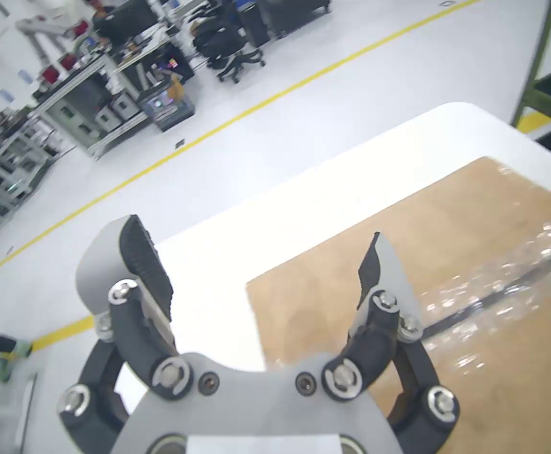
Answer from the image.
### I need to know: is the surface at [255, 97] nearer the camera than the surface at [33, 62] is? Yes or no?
yes

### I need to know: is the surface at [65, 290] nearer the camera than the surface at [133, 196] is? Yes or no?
yes

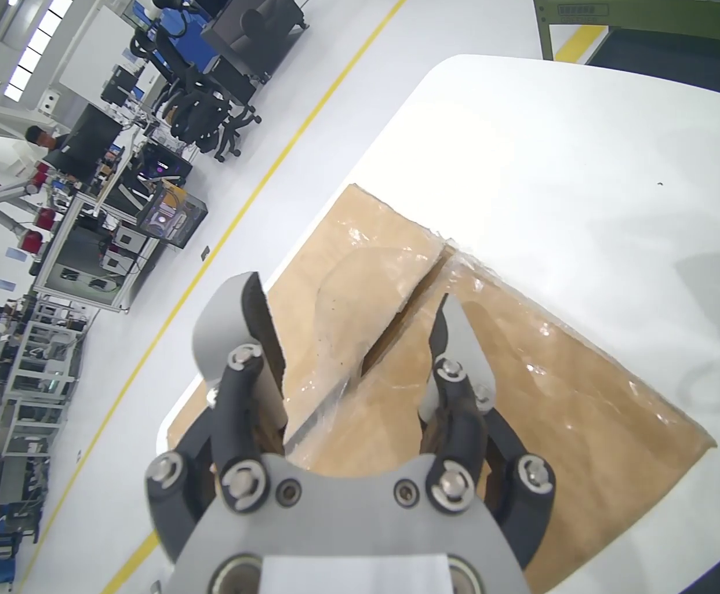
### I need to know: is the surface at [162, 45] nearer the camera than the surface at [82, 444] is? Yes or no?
yes

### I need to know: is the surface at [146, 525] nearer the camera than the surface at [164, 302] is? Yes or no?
yes

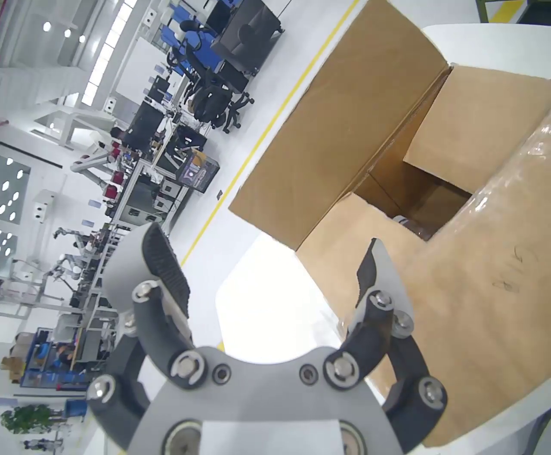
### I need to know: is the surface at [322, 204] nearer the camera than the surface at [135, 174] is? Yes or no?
yes

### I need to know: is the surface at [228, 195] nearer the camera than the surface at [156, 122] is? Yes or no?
yes

